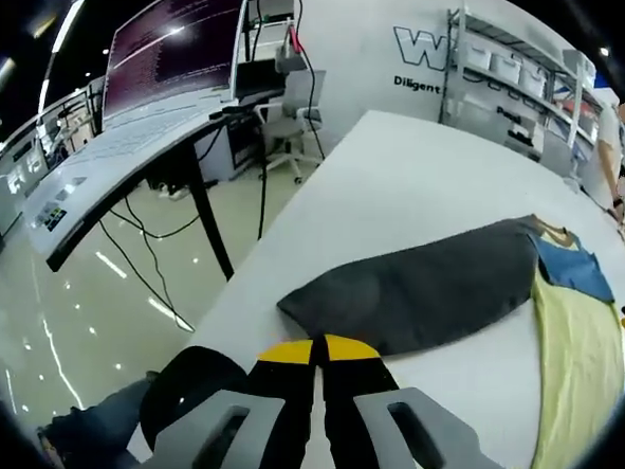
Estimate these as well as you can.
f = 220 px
extra camera distance point column 160, row 365 compared to point column 253, row 299	585 mm
Distance (point column 445, row 341, point column 420, row 366)	31 mm
closer to viewer point column 375, row 54 vs point column 445, row 341	Point column 445, row 341
straight-line distance point column 253, row 299 to point column 375, row 54	2698 mm
point column 420, row 366-point column 369, row 280 closer to camera	Point column 420, row 366
point column 399, row 69 depth (from camera)	1843 mm
